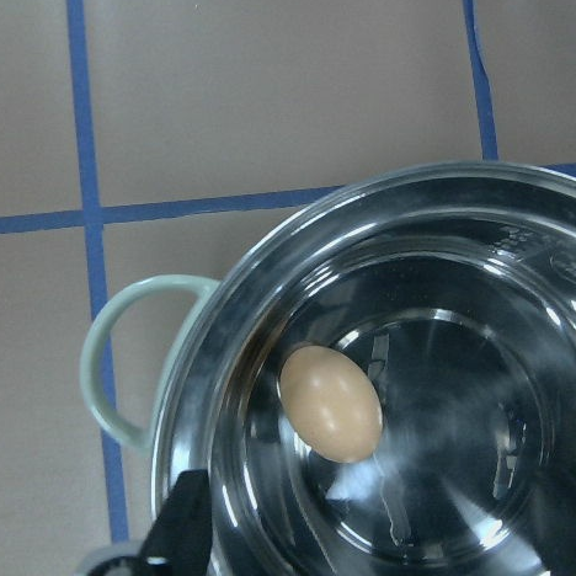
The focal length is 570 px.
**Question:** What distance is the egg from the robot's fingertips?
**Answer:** I estimate 115 millimeters.

